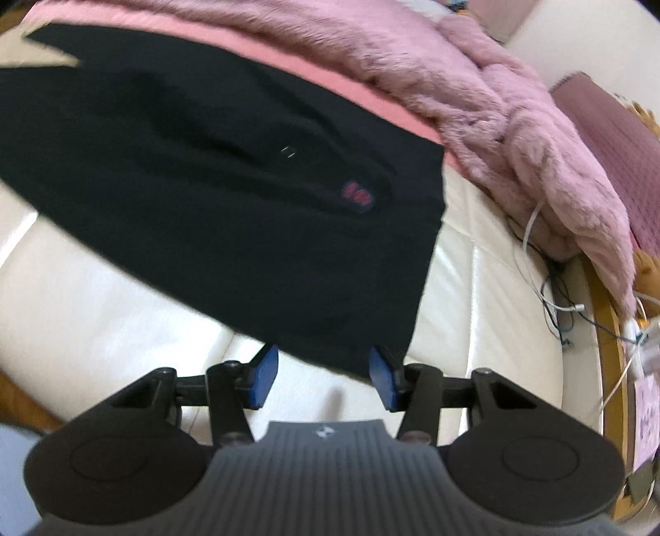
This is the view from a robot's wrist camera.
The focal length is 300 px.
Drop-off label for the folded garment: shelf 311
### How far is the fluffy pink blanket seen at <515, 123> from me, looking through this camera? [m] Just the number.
0.363

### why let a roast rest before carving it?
Resting lets the juices settle so less runs out when you cut it.

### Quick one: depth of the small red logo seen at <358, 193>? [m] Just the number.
0.280

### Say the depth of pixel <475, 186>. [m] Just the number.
0.454

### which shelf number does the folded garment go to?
shelf 311

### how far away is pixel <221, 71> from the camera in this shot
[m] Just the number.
0.278

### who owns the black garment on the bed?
Can't tell who owns it from the photo.

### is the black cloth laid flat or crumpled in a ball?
It's laid out mostly flat.

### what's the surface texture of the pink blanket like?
It looks fluffy and plush, like faux fur.

